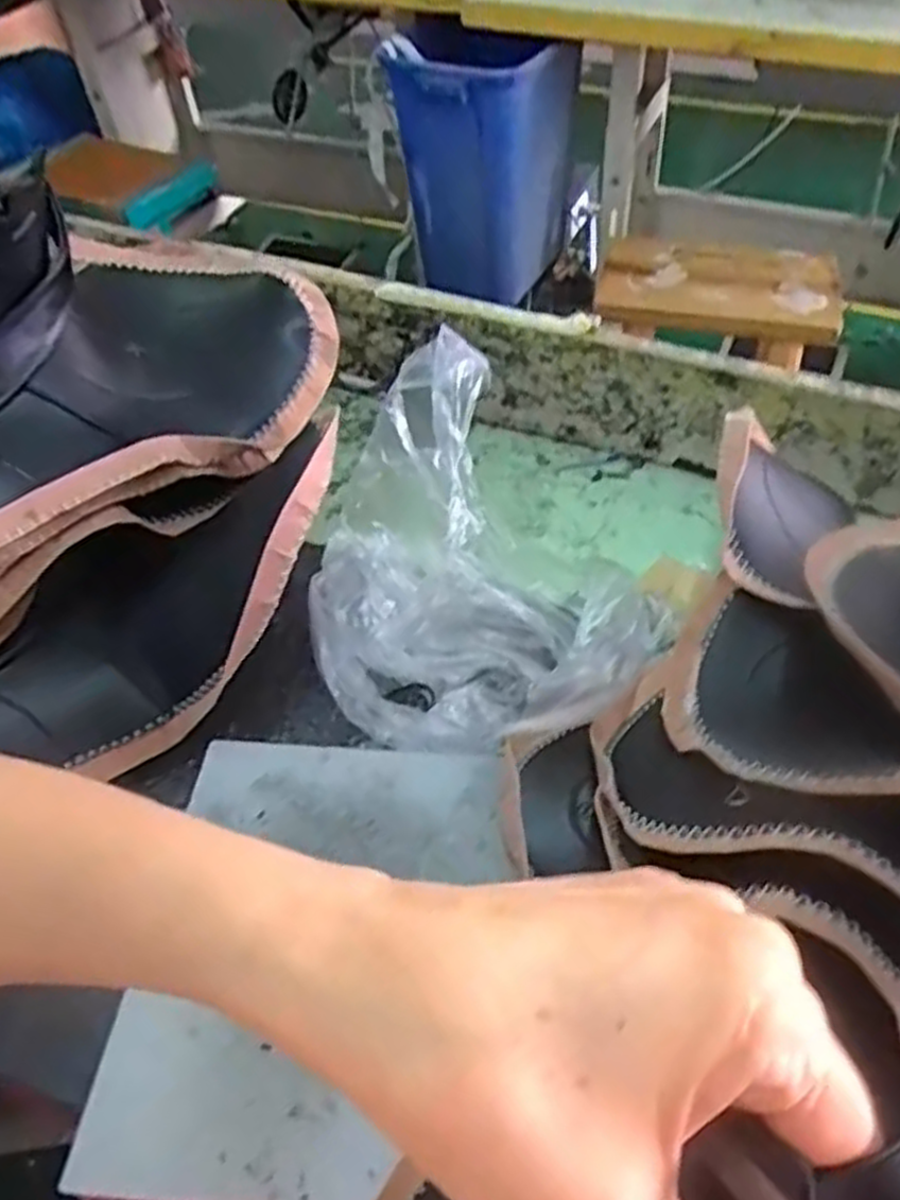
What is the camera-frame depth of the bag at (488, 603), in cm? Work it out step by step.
Edges: (402, 363), (630, 684)
True size across the line of sight ≈ 20.4 cm
Size in the image = sqrt((630 - 402)^2 + (684 - 363)^2) = 394 px
Focal length ≈ 830 px
Distance from the camera = focal length * true size / size in the image = 830 * 20.4 / 394 = 43.0 cm
